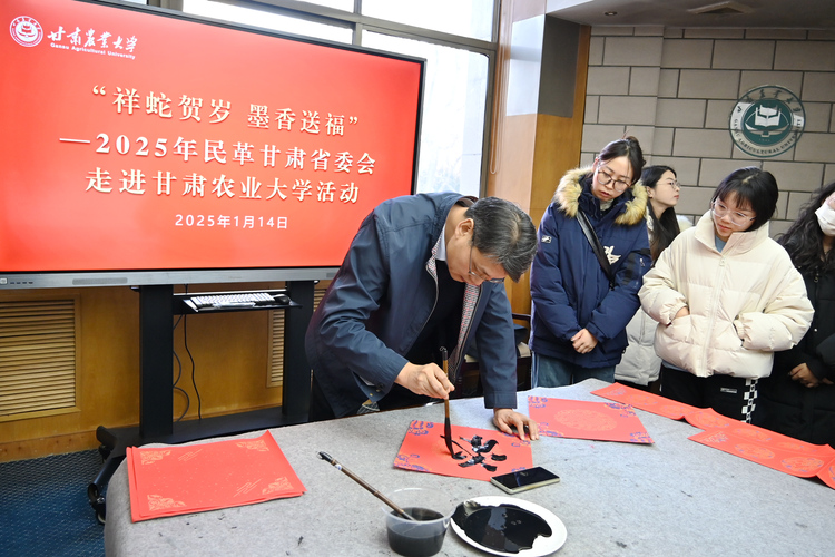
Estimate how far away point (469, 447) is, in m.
1.357
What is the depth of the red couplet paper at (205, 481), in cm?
114.8
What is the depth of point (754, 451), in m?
1.466
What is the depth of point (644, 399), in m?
1.782
